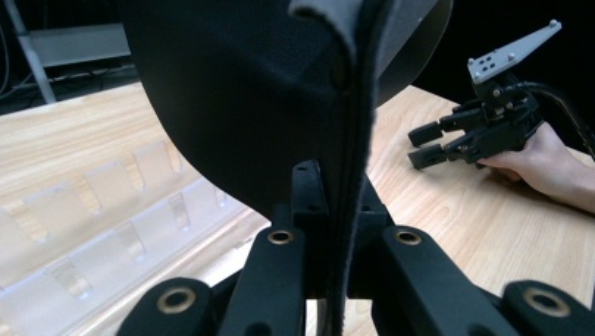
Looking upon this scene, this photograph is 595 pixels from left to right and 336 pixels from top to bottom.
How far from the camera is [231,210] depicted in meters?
0.384

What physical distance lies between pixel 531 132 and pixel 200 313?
46.4 centimetres

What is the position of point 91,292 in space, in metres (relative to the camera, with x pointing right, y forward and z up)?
(-0.174, 0.266, -0.106)

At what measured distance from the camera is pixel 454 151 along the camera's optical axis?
1.423ft

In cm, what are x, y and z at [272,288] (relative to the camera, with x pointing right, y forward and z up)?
(-0.5, 5.8, -2.2)

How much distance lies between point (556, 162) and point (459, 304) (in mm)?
461

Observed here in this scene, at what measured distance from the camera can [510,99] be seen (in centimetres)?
38.1

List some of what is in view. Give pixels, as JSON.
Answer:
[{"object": "clear plastic rack", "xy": [93, 235]}]

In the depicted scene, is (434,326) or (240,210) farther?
(240,210)

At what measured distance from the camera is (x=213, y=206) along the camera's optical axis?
14.24 inches

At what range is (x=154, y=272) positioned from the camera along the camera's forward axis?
1.040 ft

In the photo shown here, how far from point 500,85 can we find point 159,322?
1.453 ft

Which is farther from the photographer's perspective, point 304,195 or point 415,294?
point 304,195

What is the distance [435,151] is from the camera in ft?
1.492

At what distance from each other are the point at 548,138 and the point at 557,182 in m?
0.057

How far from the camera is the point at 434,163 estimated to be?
0.463m

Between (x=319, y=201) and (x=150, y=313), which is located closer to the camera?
(x=150, y=313)

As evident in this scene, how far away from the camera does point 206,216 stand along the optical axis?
0.358 m
